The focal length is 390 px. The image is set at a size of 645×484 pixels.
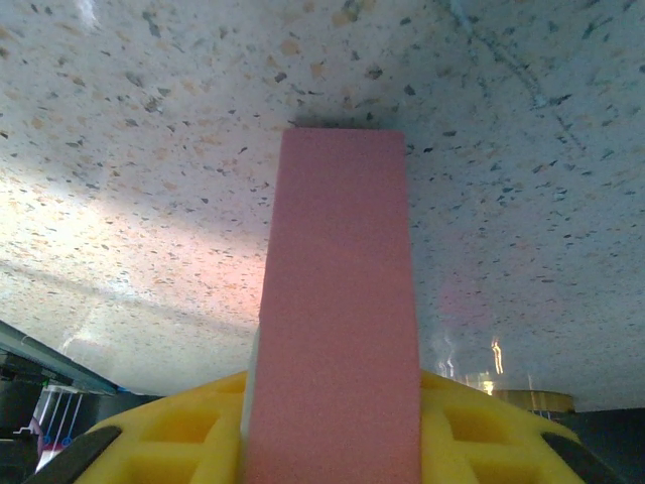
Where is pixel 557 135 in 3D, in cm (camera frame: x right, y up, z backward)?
(5.6, 2.5, -9.3)

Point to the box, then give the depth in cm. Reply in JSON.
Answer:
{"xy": [338, 303], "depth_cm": 6.9}

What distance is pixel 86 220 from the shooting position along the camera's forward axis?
143mm

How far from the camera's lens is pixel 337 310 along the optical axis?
0.226 feet

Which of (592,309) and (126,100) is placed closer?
(126,100)

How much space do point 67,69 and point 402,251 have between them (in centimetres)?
8.1

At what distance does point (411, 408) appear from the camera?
6.2 cm

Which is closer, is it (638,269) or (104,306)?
(638,269)

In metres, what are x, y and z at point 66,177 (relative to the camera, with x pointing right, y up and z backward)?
(-0.079, 0.020, -0.120)

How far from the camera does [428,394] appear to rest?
74mm

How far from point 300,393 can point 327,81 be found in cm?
6.2

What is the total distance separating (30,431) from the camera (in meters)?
0.464

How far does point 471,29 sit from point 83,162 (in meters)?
0.106

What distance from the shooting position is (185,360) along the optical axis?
385mm

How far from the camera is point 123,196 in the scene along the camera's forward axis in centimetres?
12.7

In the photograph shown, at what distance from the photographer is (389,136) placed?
87mm

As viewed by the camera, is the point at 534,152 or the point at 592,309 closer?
the point at 534,152

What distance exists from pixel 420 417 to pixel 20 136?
0.119 meters
